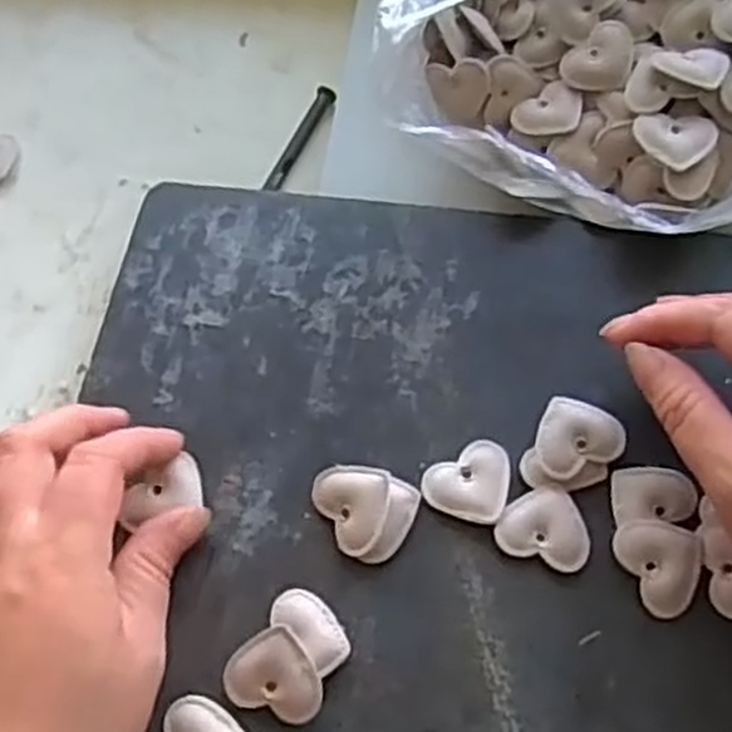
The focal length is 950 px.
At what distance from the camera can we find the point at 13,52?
0.51 m

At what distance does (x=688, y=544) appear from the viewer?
1.128 feet

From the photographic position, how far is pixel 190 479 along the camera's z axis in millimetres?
373

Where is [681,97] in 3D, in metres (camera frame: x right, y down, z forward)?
(0.134, -0.114, 0.391)

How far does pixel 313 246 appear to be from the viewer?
41.6 cm

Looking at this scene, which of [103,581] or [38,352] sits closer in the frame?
[103,581]

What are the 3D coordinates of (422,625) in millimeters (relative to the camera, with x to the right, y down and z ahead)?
(20, 92, 347)

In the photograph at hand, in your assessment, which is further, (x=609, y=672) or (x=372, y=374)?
(x=372, y=374)

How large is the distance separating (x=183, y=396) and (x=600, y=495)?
16.9cm

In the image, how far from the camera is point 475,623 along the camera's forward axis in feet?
1.14

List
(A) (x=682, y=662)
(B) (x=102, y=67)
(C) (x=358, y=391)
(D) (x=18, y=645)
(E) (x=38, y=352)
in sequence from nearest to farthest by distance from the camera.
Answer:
(D) (x=18, y=645) → (A) (x=682, y=662) → (C) (x=358, y=391) → (E) (x=38, y=352) → (B) (x=102, y=67)

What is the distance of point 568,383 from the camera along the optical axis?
379mm

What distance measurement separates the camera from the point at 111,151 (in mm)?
478

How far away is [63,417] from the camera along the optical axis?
35.5 centimetres

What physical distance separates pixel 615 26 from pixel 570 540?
223mm

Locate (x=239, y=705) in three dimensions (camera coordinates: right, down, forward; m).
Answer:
(-0.043, 0.115, 0.340)

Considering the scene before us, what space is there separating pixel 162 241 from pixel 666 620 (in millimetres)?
257

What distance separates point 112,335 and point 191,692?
0.483 feet

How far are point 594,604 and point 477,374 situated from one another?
3.86 inches

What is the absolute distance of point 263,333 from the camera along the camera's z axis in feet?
1.32

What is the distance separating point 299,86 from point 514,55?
4.60 inches

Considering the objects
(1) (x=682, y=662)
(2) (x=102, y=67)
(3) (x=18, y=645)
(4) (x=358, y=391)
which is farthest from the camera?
(2) (x=102, y=67)

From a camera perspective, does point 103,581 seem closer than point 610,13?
Yes
